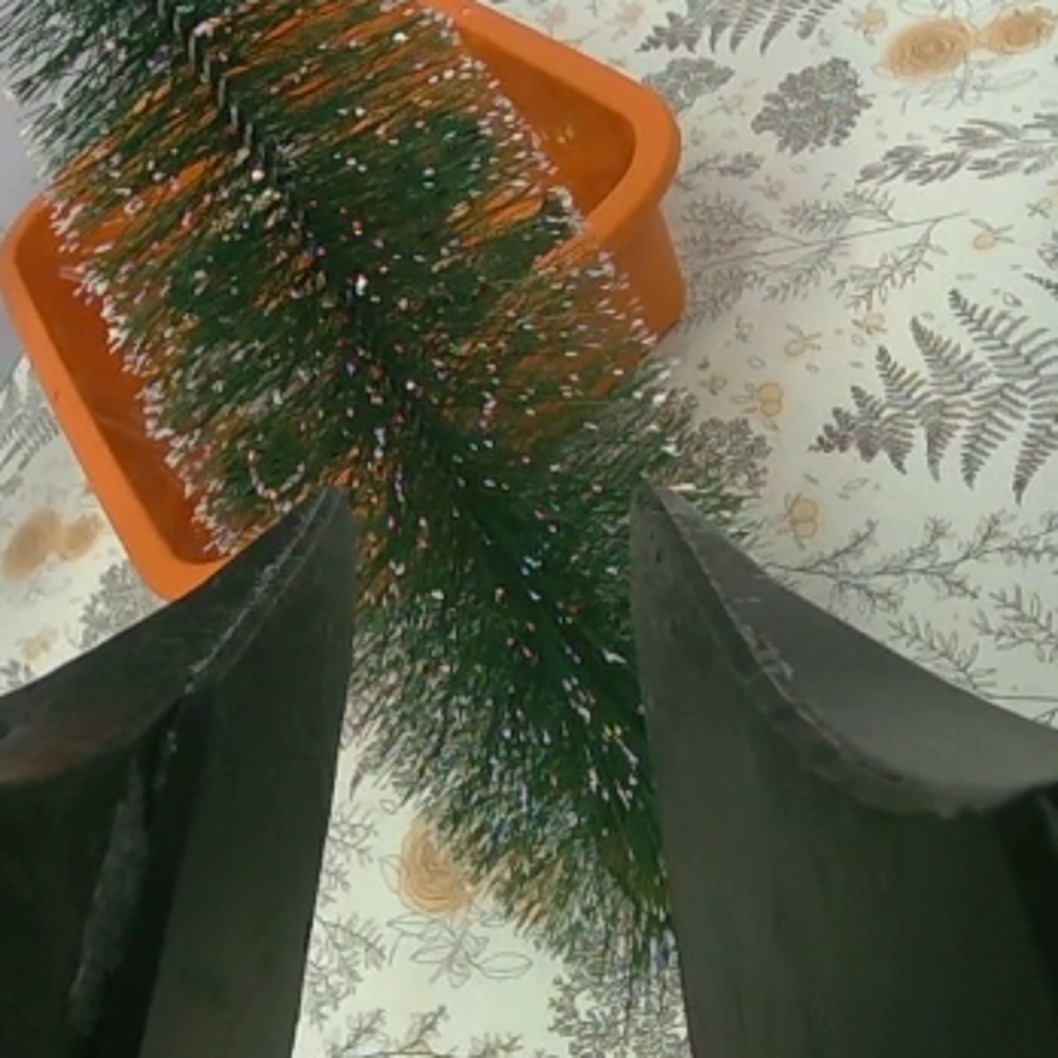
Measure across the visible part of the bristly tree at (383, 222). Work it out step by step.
Physical size ≈ 9.6 cm
Endpoints: (136, 368), (529, 137)
Apparent size = √((529 − 136)² + (368 − 137)²) = 456 px
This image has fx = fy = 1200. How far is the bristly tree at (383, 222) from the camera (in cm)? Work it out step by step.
Distance from the camera = focal length × physical size ÷ apparent size = 1200 × 9.6 ÷ 456 = 25.3 cm
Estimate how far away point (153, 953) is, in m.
0.07
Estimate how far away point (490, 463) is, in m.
0.26
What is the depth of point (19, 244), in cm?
68.6
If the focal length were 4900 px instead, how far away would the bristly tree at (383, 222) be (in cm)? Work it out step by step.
Distance from the camera = focal length × physical size ÷ apparent size = 4900 × 9.6 ÷ 456 = 103.2 cm
